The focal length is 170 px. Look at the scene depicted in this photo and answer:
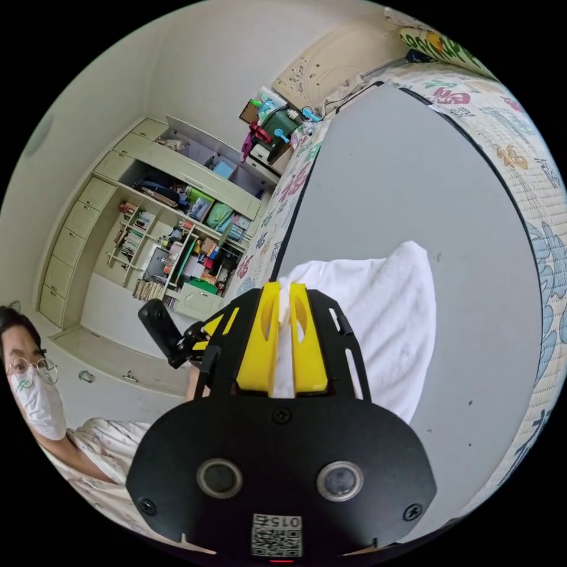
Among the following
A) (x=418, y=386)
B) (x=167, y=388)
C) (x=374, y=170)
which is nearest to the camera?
(x=418, y=386)

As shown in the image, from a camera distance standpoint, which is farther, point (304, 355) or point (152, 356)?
point (152, 356)

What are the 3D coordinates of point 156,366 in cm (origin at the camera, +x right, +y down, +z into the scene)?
(-220.9, 137.3, 218.1)

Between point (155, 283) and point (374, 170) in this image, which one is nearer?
point (374, 170)

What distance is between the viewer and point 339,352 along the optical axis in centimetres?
7.0

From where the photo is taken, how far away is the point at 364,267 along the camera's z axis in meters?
0.229

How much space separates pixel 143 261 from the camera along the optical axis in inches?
89.82

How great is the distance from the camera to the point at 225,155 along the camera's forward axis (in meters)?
2.385

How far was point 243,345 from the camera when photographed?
0.242ft

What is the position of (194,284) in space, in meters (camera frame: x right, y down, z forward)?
(-1.468, -0.045, 2.493)

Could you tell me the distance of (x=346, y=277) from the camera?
0.810 feet

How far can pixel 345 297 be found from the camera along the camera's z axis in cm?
23.8

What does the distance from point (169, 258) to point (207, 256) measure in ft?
2.111

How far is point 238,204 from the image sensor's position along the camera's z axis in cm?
262.3

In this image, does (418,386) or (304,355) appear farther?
(418,386)

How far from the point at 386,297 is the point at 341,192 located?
1.011 ft

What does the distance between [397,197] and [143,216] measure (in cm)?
346.4

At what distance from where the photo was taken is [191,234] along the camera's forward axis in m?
2.311

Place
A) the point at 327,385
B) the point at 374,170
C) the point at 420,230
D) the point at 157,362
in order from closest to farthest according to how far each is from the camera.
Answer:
the point at 327,385
the point at 420,230
the point at 374,170
the point at 157,362

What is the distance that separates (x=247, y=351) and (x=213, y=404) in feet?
0.096

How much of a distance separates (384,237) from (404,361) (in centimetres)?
18.3

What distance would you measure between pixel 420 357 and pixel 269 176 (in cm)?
271.0

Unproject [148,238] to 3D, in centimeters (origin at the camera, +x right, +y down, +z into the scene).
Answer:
(-240.9, -85.7, 231.2)
